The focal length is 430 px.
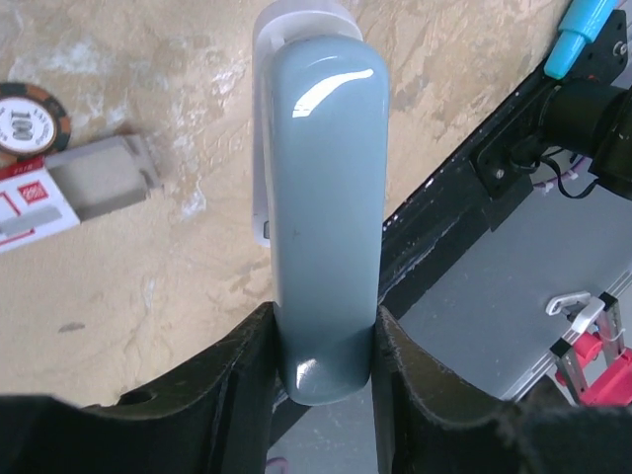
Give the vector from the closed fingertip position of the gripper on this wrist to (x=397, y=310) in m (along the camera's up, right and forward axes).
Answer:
(-0.051, 0.082, 0.287)

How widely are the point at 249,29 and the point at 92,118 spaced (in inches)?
3.89

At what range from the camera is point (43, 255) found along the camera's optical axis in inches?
10.09

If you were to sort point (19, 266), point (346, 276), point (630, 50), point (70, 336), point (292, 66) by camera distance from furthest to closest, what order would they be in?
point (630, 50) > point (70, 336) > point (19, 266) > point (346, 276) > point (292, 66)

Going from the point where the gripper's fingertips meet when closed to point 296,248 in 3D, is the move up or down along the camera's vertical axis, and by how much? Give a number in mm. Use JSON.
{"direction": "up", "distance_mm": 23}

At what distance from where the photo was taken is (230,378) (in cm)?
8.5

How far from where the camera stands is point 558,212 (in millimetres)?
500

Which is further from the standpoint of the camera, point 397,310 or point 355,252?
point 397,310

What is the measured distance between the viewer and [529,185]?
0.442 metres

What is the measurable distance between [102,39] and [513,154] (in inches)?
13.23

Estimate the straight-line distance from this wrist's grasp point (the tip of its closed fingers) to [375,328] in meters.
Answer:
0.032

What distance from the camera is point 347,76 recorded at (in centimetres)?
9.2

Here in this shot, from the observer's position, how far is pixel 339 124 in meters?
0.096

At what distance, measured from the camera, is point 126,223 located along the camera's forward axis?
27.0 cm

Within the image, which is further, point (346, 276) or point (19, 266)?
point (19, 266)

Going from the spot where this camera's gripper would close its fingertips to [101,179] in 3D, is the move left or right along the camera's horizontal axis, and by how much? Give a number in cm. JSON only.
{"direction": "left", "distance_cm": 12.1}

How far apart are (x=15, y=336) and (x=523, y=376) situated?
724 mm

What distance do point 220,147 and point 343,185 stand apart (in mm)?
190

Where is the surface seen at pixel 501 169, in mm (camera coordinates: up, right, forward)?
(65, 180, 398)

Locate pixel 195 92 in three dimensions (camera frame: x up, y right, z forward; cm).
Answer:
(8.3, -6.9, 25.0)

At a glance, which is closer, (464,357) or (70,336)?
(70,336)

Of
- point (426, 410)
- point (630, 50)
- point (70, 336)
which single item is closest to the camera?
point (426, 410)

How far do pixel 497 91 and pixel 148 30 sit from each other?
0.284 m

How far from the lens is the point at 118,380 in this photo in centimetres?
32.4

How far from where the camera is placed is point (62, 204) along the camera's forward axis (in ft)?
0.759

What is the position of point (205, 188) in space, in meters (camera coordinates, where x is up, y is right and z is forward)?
(0.032, -0.071, 0.282)

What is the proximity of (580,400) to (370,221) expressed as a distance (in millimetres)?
983
